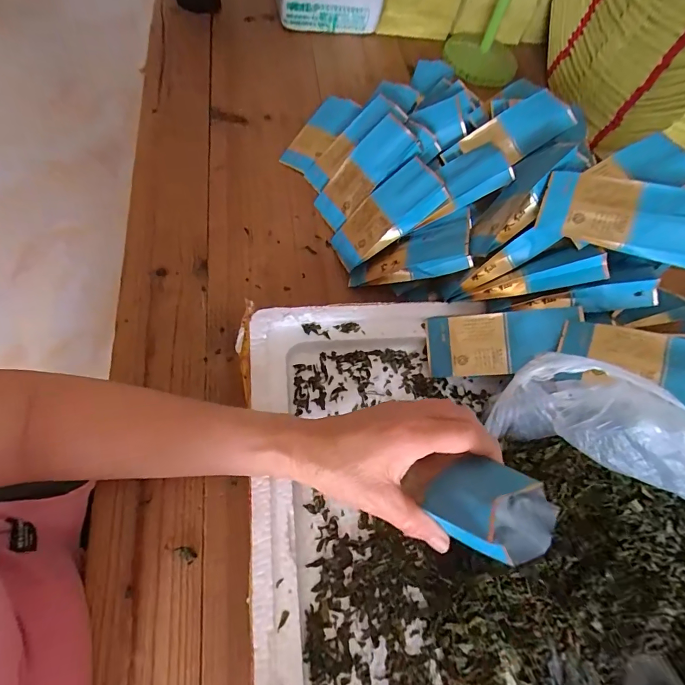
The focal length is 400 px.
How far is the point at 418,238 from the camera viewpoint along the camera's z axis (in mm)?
419

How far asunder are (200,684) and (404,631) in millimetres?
147

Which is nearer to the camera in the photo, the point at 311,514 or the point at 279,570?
the point at 279,570

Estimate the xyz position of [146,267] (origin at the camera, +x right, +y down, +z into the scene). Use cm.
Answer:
(-19.7, -7.6, 40.1)

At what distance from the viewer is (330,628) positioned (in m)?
0.283

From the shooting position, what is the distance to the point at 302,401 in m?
0.352

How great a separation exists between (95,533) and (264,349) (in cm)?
19.5

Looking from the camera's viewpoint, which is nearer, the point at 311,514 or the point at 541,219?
the point at 311,514

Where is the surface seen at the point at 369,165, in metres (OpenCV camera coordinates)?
(0.029, -0.195, 0.437)

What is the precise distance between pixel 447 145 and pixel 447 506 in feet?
1.298

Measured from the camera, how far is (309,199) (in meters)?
0.490

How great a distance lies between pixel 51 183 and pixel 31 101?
28.9 centimetres

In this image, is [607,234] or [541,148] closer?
[607,234]

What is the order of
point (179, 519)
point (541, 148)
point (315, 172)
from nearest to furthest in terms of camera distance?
point (179, 519) → point (541, 148) → point (315, 172)

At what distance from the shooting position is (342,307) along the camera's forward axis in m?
0.365

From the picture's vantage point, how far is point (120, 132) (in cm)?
133.5

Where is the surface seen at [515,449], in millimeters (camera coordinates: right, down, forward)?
(135, 84, 313)

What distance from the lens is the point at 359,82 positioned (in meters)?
0.732

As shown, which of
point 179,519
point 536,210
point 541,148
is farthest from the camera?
point 541,148

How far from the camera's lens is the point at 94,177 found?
1.258 metres

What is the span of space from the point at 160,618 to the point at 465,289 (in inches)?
14.37

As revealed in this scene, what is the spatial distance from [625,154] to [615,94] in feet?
0.988

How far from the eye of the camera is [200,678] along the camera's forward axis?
278 millimetres
